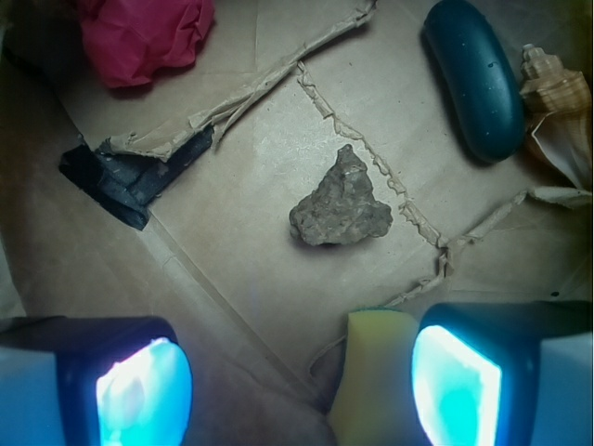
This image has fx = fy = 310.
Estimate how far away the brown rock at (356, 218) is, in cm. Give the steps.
True size ≈ 2.8 cm
Opposite edges: (317, 187), (379, 236)
Size in the image = √((379 - 317)² + (236 - 187)²) = 79 px
Distance from the camera = focal length × true size / size in the image = 310 × 2.8 / 79 = 11.0 cm
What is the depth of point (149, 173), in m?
0.132
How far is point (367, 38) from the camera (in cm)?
13.4
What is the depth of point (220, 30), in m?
0.136
